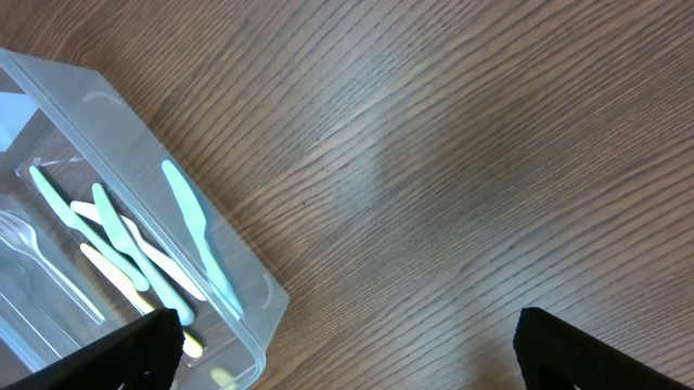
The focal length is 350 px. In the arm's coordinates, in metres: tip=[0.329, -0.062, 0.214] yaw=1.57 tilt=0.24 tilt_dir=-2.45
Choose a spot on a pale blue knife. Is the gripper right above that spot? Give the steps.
Pale blue knife: pixel (193, 216)
Going straight down, the gripper lands at: (384, 172)
Gap right in the image: about -0.181 m
Gap up in the image: about -0.046 m
Image right, in the arm's axes = (cos(yaw), sin(yaw)) = (cos(1.57), sin(1.57)) = (0.001, 1.000)
Image up, in the arm's axes = (-sin(yaw), cos(yaw)) = (-1.000, 0.001)
Move = gap right * image right + gap up * image up = -0.181 * (0.001, 1.000) + (-0.046) * (-1.000, 0.001) = (0.046, -0.181) m
Target = tip + move = (0.329, -0.062) + (0.046, -0.181) = (0.375, -0.243) m
Length of the move = sqrt(0.046^2 + (-0.181)^2) = 0.187 m
Lined up (within 0.02 m)? 0.187 >= 0.02, so no
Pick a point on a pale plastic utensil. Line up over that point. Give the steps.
Pale plastic utensil: pixel (85, 209)
Going straight down, the gripper lands at: (384, 172)
Gap right in the image: about -0.311 m
Gap up in the image: about -0.048 m
Image right, in the arm's axes = (cos(yaw), sin(yaw)) = (cos(1.57), sin(1.57)) = (0.001, 1.000)
Image up, in the arm's axes = (-sin(yaw), cos(yaw)) = (-1.000, 0.001)
Move = gap right * image right + gap up * image up = -0.311 * (0.001, 1.000) + (-0.048) * (-1.000, 0.001) = (0.048, -0.311) m
Target = tip + move = (0.329, -0.062) + (0.048, -0.311) = (0.377, -0.373) m
Length of the move = sqrt(0.048^2 + (-0.311)^2) = 0.315 m
Lined up before the move (within 0.02 m)? 0.315 >= 0.02, so no
